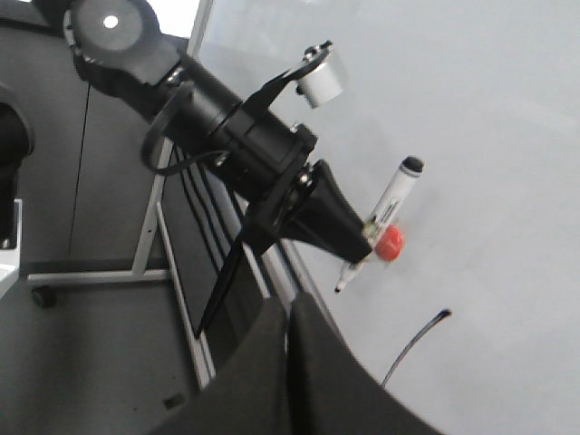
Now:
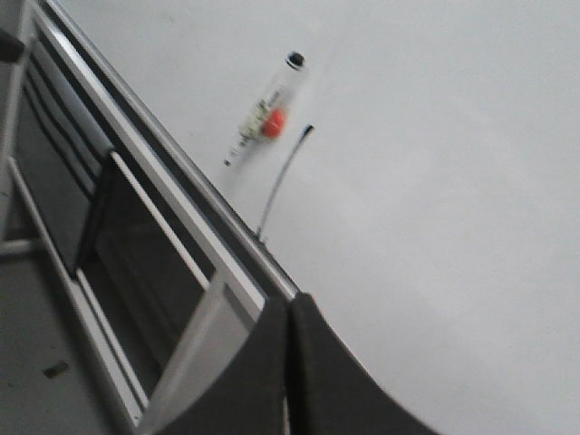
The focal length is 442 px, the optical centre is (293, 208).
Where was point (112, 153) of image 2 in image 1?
[242, 242]
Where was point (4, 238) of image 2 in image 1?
[145, 268]
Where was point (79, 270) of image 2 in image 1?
[202, 333]
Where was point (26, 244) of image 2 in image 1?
[162, 273]
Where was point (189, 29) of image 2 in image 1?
[328, 155]
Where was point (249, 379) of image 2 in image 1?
on the gripper
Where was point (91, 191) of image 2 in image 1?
[220, 267]
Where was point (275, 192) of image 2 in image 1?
[401, 361]
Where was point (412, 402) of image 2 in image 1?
out of view
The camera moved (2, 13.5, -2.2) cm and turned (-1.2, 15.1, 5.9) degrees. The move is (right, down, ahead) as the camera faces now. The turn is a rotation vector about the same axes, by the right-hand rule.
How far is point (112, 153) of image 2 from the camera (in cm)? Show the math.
In image 1: (242, 242)
Lens distortion: small
Without the rotation = (242, 242) rotated by (1.2, -15.1, -5.9) degrees = (121, 246)
Parallax in y = 246 - 153 = 93 px
Pixels from centre = 246 - 208 = 38 px
Depth = (focal length · move down - pixels from centre · move ahead) / parallax = (442 · 13.5 - 38 · (-2.2)) / 93 = (5967 - (-83.6)) / 93 = 6050.6 / 93 = 65.1 cm
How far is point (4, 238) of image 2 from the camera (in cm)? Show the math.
In image 1: (145, 268)
Lens distortion: small
Without the rotation = (145, 268) rotated by (1.2, -15.1, -5.9) degrees = (8, 289)
Parallax in y = 289 - 238 = 51 px
Pixels from centre = 289 - 208 = 81 px
Depth = (focal length · move down - pixels from centre · move ahead) / parallax = (442 · 13.5 - 81 · (-2.2)) / 51 = (5967 - (-178.2)) / 51 = 6145.2 / 51 = 120.5 cm
